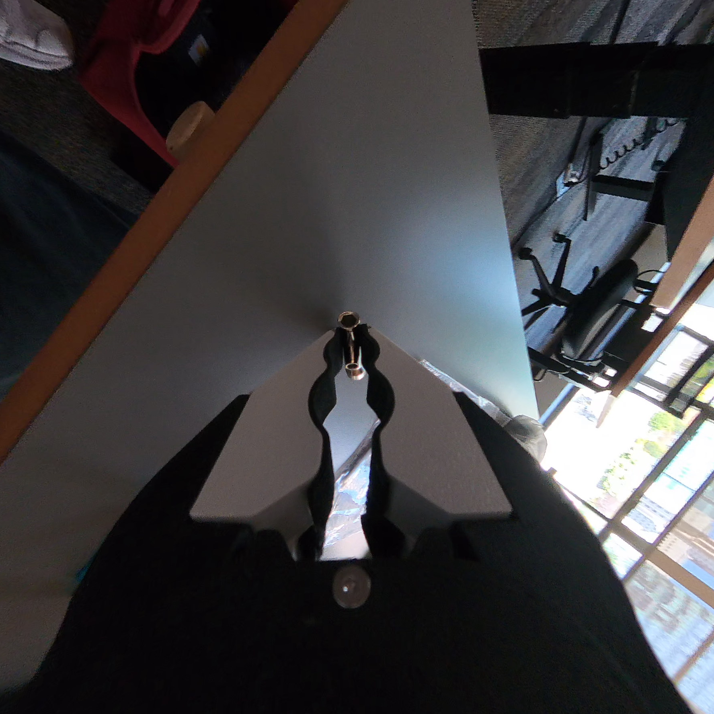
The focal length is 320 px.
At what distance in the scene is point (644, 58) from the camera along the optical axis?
16.60 inches

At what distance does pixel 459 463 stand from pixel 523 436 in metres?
0.447

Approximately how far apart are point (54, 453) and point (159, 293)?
0.206 ft

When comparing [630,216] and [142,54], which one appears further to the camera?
[630,216]

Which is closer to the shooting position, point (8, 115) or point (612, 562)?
point (8, 115)

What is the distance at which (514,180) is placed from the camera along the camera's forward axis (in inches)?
55.98

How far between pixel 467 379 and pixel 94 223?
1.069ft

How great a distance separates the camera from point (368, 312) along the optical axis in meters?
0.164

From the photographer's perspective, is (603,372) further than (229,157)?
Yes

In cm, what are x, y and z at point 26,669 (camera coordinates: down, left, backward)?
(13.9, 14.6, -14.1)

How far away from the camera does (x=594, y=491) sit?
9.488 feet

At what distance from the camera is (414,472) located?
2.84 inches

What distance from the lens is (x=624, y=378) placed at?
116.7 centimetres

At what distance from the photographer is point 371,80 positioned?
0.106 m

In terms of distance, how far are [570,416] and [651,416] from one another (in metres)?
0.602

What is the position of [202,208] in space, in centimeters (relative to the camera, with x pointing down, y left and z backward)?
(-4.3, 4.5, -9.4)

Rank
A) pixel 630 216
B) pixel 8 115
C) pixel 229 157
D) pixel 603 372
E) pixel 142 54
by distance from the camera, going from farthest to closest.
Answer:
pixel 630 216, pixel 603 372, pixel 8 115, pixel 142 54, pixel 229 157

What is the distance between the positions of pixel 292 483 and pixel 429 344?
16.7cm

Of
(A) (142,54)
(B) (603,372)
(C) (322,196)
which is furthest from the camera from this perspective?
(B) (603,372)

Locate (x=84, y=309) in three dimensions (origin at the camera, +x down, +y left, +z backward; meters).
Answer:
(-0.014, 0.083, -0.098)

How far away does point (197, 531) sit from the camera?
0.200ft

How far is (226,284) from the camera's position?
4.36 inches

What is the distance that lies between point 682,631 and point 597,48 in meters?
3.713
